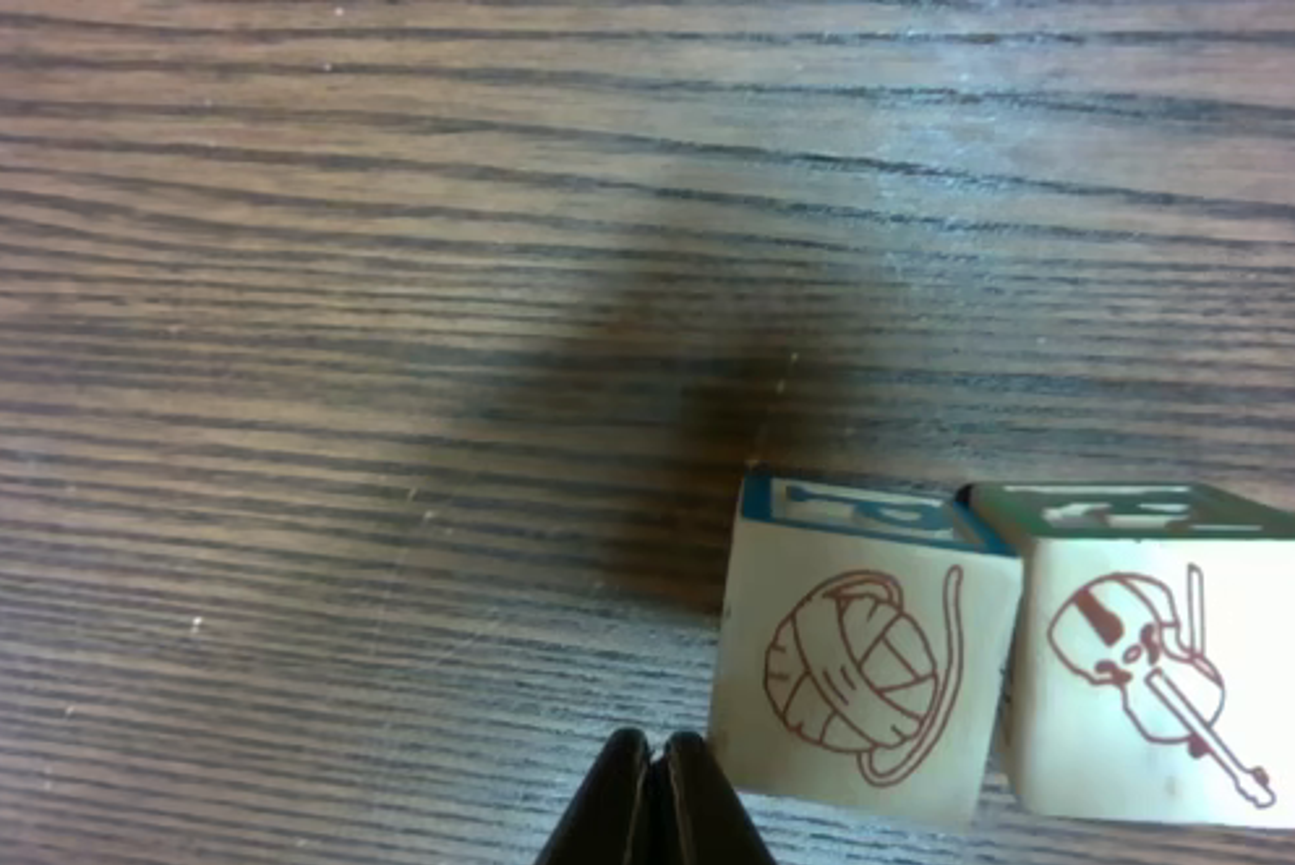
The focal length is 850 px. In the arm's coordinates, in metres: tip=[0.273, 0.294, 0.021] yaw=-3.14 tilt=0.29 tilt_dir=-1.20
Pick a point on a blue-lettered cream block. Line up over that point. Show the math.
Blue-lettered cream block: at (873, 591)
Spot straight below the gripper: (673, 676)
Gap right in the picture ≈ 0.023 m
Gap up in the picture ≈ 0.024 m
Picture right, in the arm's axes = (cos(yaw), sin(yaw)) = (cos(-3.14), sin(-3.14)) = (-1.000, -0.002)
Picture up, in the arm's axes = (-sin(yaw), cos(yaw)) = (0.002, -1.000)
Move = gap right × picture right + gap up × picture up = 0.023 × (-1.000, -0.002) + 0.024 × (0.002, -1.000) = (-0.023, -0.024) m
Target = tip + move = (0.273, 0.294) + (-0.023, -0.024) = (0.250, 0.270) m
Distance to move = √((-0.023)² + (-0.024)²) = 0.033 m
Already lined up (within 0.02 m)? 0.033 ≥ 0.02, so no
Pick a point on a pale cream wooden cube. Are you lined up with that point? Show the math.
Pale cream wooden cube: at (1168, 691)
Spot straight below the gripper: (673, 676)
Gap right in the picture ≈ 0.052 m
Gap up in the picture ≈ 0.015 m
Picture right, in the arm's axes = (cos(yaw), sin(yaw)) = (cos(-3.14), sin(-3.14)) = (-1.000, -0.002)
Picture up, in the arm's axes = (-sin(yaw), cos(yaw)) = (0.002, -1.000)
Move = gap right × picture right + gap up × picture up = 0.052 × (-1.000, -0.002) + 0.015 × (0.002, -1.000) = (-0.052, -0.015) m
Target = tip + move = (0.273, 0.294) + (-0.052, -0.015) = (0.221, 0.279) m
Distance to move = √((-0.052)² + (-0.015)²) = 0.054 m
Lined up (within 0.02 m)? 0.054 ≥ 0.02, so no
